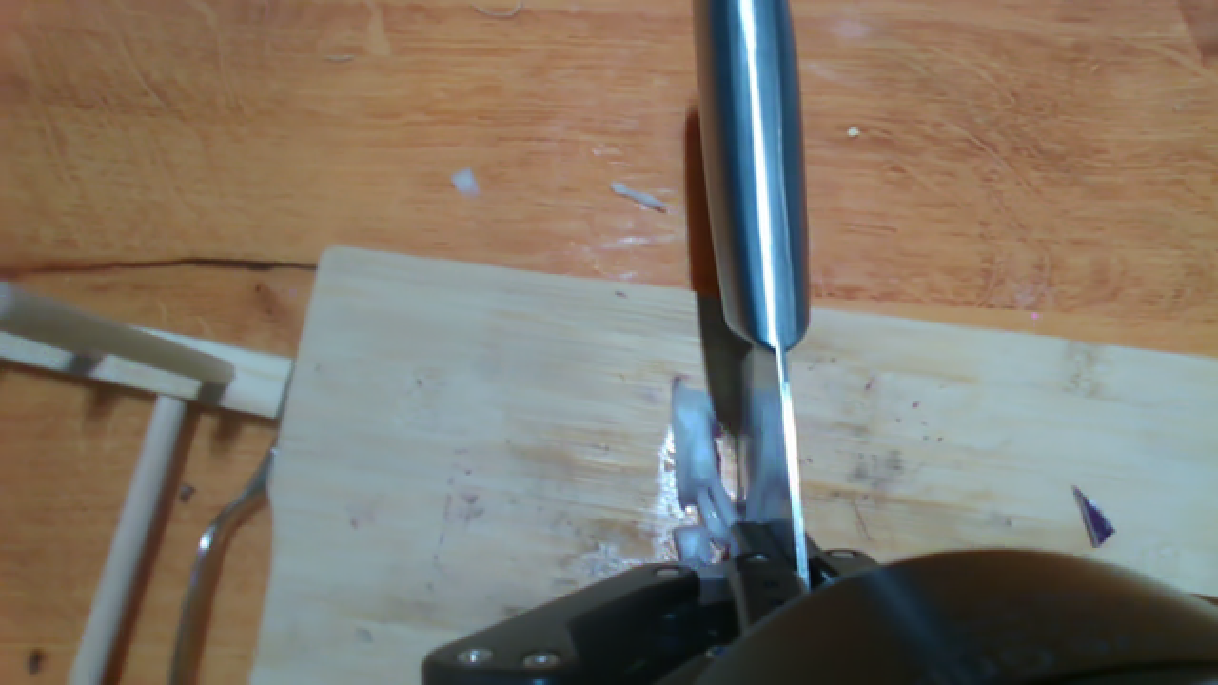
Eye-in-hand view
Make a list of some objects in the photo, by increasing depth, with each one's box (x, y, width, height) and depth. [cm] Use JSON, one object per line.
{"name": "wooden cutting board", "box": [253, 249, 965, 436], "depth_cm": 26.2}
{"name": "metal fork", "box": [167, 445, 111, 240], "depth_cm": 27.6}

